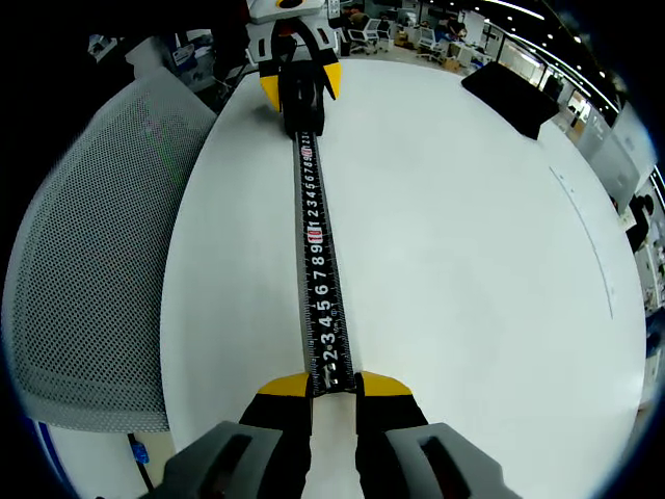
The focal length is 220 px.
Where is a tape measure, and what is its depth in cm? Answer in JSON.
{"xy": [322, 307], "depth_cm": 12.7}
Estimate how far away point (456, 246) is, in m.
0.151
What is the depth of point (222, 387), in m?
0.118
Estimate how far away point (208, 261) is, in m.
0.153
